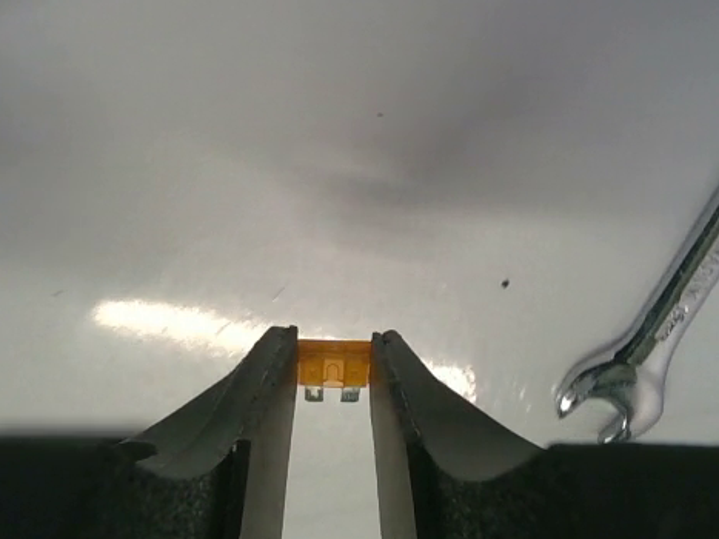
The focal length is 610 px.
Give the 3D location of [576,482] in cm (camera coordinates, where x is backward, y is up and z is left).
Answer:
(-3.3, -1.2, -1.2)

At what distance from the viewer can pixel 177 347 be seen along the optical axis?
206 mm

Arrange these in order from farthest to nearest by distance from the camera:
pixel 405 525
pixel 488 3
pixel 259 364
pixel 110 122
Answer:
pixel 110 122 → pixel 488 3 → pixel 259 364 → pixel 405 525

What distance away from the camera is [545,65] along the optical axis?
16.2 centimetres

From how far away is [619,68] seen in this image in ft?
0.526

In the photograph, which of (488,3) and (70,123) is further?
(70,123)

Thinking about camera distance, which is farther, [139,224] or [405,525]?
[139,224]

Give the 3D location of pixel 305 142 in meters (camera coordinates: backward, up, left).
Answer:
(-0.175, 0.037, 0.016)

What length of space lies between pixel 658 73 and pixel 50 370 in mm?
217

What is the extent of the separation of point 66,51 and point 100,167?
0.034m

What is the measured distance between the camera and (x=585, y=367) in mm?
196

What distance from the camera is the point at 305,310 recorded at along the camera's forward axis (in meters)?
0.197

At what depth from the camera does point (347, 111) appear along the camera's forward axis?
0.171 meters

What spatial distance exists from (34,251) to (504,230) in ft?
0.498

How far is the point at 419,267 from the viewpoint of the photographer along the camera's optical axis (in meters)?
0.188

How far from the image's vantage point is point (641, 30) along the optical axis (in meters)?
0.156

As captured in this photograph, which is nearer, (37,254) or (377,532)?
(37,254)

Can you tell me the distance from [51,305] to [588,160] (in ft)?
0.587

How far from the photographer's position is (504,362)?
0.649ft

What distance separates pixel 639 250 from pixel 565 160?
0.036 metres

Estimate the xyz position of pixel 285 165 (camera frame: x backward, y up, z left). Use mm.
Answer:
(-178, 31, 22)

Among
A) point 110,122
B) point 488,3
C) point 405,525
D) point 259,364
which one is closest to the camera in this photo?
point 405,525

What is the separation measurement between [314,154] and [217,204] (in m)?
0.034
